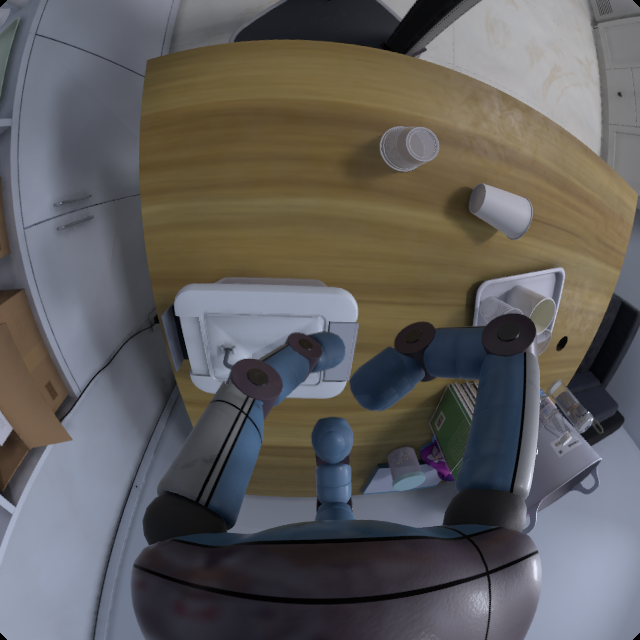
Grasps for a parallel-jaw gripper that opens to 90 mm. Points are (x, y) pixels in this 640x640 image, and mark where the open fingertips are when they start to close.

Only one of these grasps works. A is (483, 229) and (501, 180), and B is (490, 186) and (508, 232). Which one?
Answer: A

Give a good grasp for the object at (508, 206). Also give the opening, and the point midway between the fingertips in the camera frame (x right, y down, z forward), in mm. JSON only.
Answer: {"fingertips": [[495, 235], [504, 184]], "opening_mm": 87, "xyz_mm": [283, -172, 333]}

